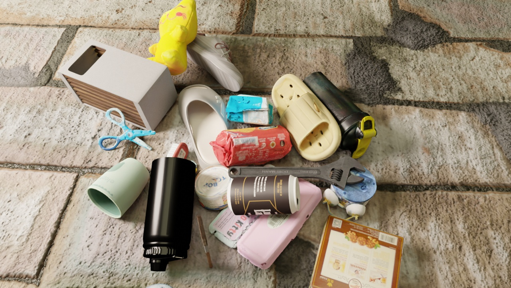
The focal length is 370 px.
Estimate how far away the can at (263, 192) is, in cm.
68.9
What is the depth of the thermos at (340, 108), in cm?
84.3
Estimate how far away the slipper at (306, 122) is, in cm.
82.4
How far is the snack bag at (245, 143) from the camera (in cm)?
77.8
